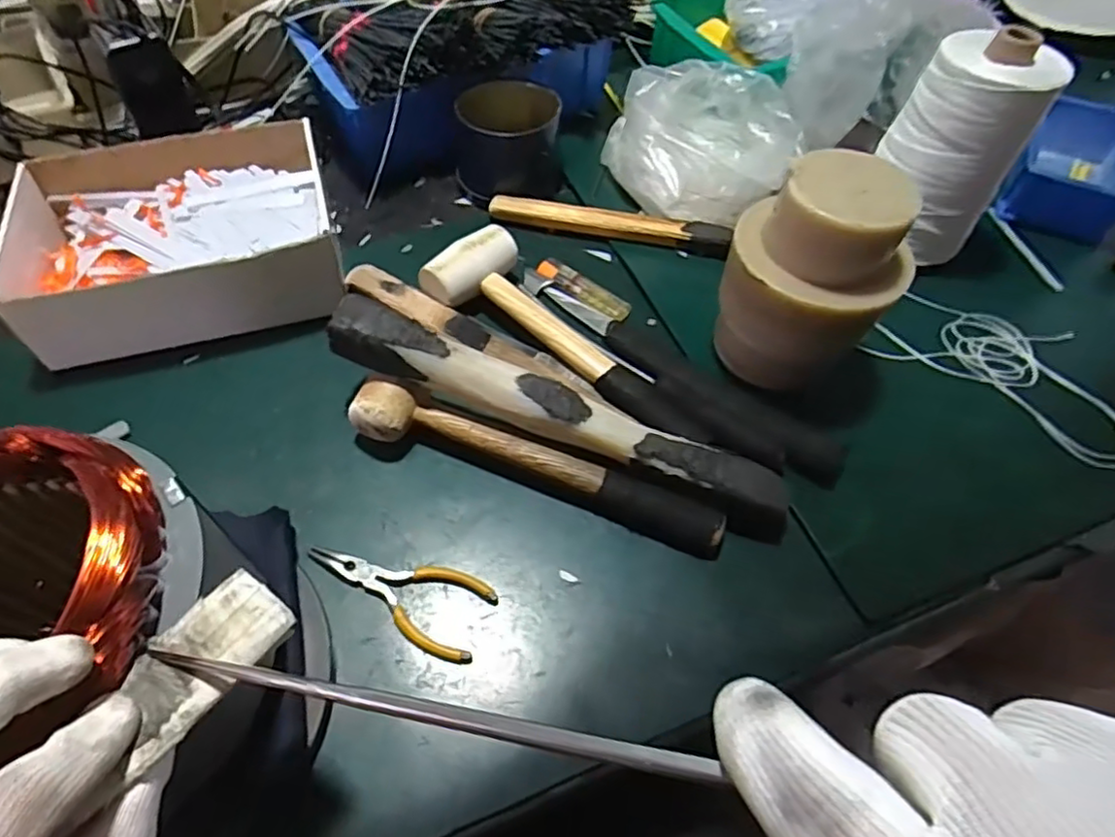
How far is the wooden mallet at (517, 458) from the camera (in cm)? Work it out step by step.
Edges: (352, 398), (724, 534)
Physical size parallel to the image plane ≈ 26.7 cm
Size in the image = √((724 − 352)² + (534 − 398)²) = 396 px
Focal length ≈ 650 px
Depth = focal length × physical size / size in the image = 650 × 26.7 / 396 = 43.8 cm
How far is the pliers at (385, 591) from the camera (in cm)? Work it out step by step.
Edges: (311, 547), (471, 661)
Physical size parallel to the image plane ≈ 12.3 cm
Size in the image = √((471 − 311)² + (661 − 547)²) = 196 px
Depth = focal length × physical size / size in the image = 650 × 12.3 / 196 = 40.8 cm
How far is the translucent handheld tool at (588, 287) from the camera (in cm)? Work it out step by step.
Edges: (539, 262), (629, 316)
Physical size parallel to the image plane ≈ 8.8 cm
Size in the image = √((629 − 539)² + (316 − 262)²) = 105 px
Depth = focal length × physical size / size in the image = 650 × 8.8 / 105 = 54.5 cm
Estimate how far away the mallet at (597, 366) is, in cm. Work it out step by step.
Edges: (435, 255), (784, 464)
Physical size parallel to the image plane ≈ 31.0 cm
Size in the image = √((784 − 435)² + (464 − 255)²) = 407 px
Depth = focal length × physical size / size in the image = 650 × 31.0 / 407 = 49.5 cm
